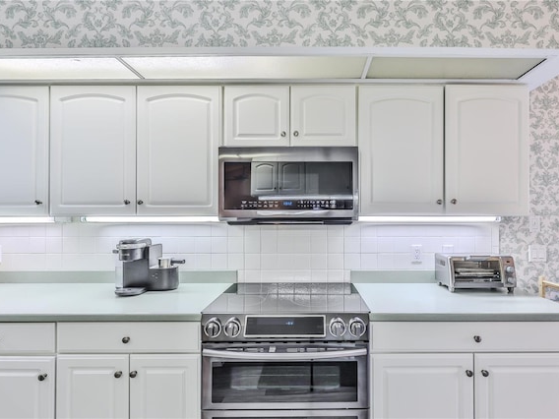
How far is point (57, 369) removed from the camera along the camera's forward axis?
1.65m

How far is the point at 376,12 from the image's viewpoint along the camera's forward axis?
1.74 metres

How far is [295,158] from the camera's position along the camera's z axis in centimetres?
193

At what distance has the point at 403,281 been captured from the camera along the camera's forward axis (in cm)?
225

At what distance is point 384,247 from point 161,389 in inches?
58.3

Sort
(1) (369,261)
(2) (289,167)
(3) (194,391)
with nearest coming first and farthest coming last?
(3) (194,391), (2) (289,167), (1) (369,261)

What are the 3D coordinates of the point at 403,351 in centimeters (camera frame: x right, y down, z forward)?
(57, 65, 162)

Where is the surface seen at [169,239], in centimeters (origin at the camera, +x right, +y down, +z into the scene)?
(-70, 19, 232)

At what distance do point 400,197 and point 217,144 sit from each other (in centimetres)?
104

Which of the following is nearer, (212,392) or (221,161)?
(212,392)

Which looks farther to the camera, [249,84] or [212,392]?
[249,84]

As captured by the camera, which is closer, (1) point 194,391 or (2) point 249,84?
(1) point 194,391

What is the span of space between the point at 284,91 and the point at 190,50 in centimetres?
55

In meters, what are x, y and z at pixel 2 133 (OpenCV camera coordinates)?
(-1.52, -0.42, 2.02)

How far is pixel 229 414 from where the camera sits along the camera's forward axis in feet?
5.35

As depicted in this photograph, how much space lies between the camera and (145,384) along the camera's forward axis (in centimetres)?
164

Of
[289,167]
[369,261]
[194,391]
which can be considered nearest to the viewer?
[194,391]

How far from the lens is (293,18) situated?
1760 millimetres

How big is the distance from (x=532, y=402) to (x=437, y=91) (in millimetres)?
1590

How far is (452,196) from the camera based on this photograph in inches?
76.4

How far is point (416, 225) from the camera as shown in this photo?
2275 millimetres

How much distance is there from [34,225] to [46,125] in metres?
0.72

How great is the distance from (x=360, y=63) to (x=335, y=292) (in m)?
1.25
